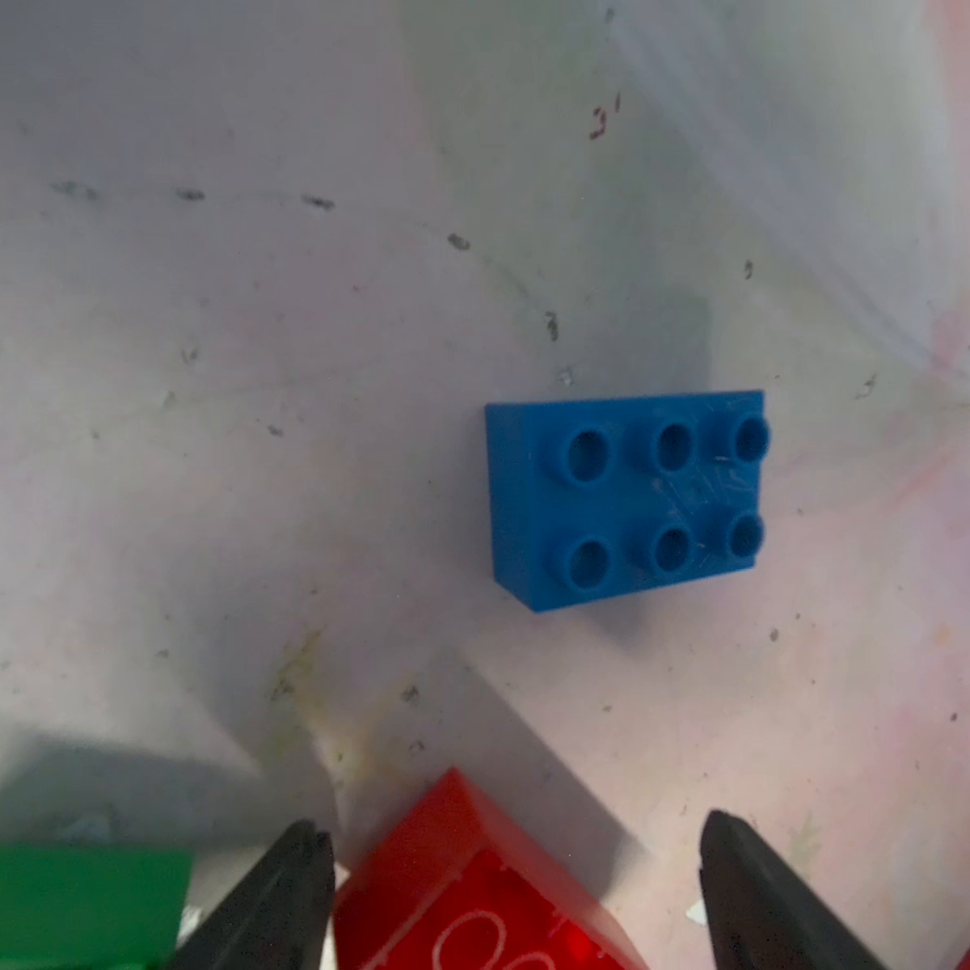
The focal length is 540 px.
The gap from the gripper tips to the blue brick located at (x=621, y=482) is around 2 inches.
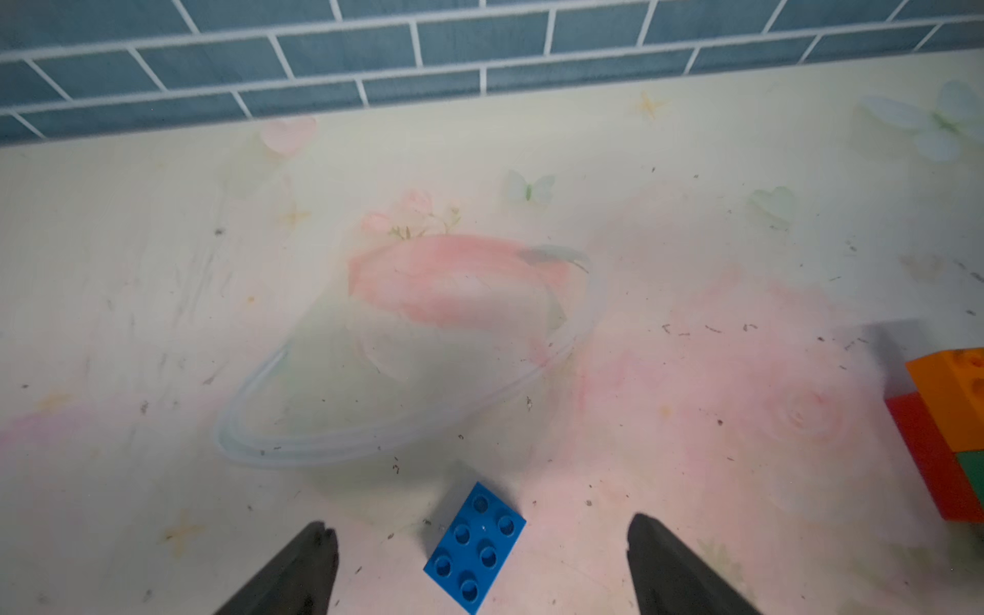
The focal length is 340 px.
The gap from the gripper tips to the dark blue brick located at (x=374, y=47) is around 15 inches.
